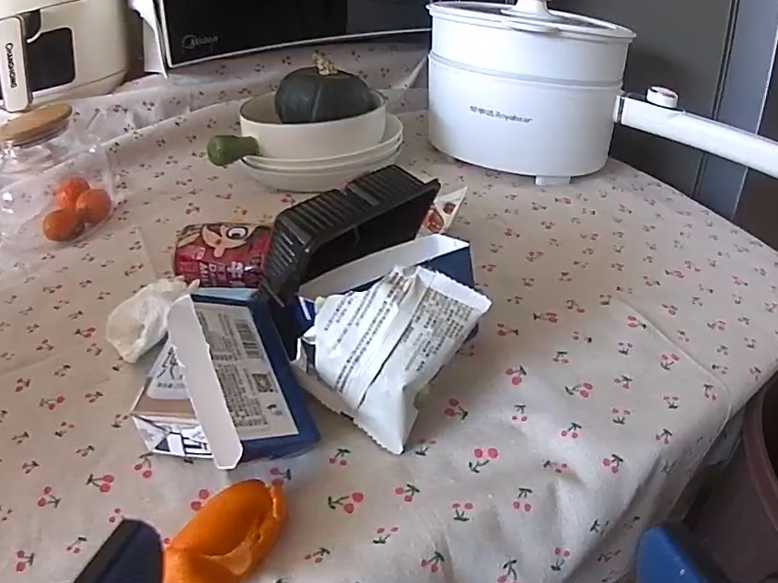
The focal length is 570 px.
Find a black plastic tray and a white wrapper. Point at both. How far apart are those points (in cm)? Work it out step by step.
Black plastic tray: at (354, 230), depth: about 29.8 cm
White wrapper: at (400, 340), depth: about 28.3 cm
Difference in the image plane: about 6.5 cm
Depth difference = 29.8 - 28.3 = 1.5 cm
Total distance = sqrt(difference in the image plane^2 + depth difference^2) = sqrt(6.5^2 + 1.5^2) = 6.7 cm
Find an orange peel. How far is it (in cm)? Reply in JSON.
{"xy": [231, 537], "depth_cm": 25.0}
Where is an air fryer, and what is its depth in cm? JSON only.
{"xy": [41, 1], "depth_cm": 47.1}
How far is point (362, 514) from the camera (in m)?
0.28
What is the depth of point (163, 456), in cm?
30.3
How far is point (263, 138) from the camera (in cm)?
49.7
